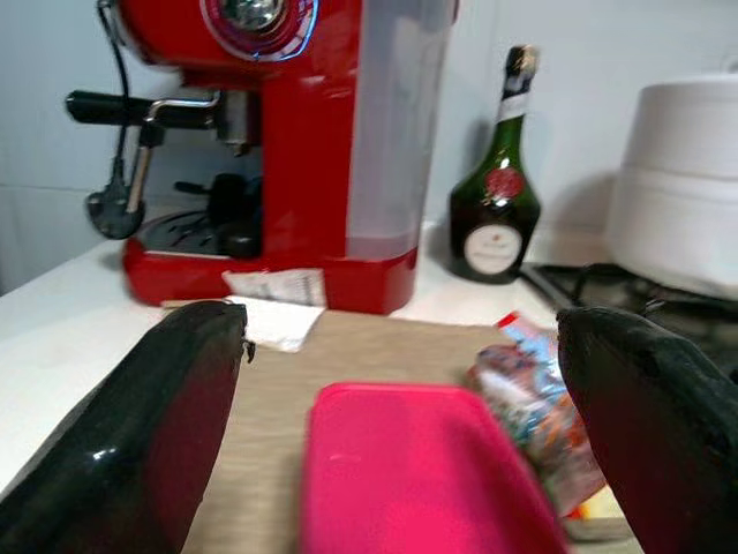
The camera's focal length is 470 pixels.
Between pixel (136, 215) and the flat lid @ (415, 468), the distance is 35.0 cm.
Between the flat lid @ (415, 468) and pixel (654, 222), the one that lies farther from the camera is pixel (654, 222).
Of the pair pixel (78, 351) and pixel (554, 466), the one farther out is pixel (78, 351).
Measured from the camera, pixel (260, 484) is 20.6 cm away.
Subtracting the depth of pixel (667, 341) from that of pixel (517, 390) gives 16.2 cm.
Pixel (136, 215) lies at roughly 39.4 cm from the camera.
